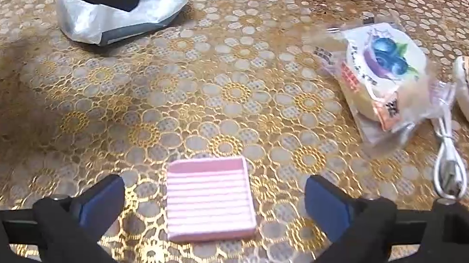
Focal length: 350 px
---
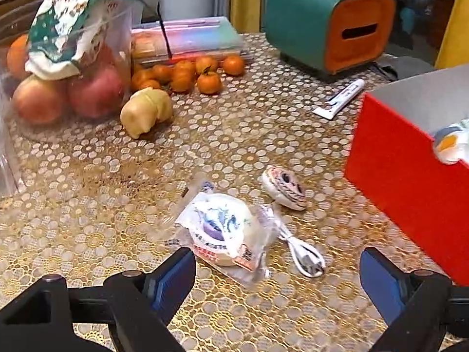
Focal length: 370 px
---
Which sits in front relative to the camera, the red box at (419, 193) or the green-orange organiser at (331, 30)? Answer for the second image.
The red box
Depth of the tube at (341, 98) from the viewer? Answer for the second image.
521 millimetres
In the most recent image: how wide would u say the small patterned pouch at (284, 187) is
31 millimetres
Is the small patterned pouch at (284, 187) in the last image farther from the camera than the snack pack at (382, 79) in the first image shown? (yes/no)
Yes
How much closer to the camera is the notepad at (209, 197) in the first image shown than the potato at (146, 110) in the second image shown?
242 millimetres
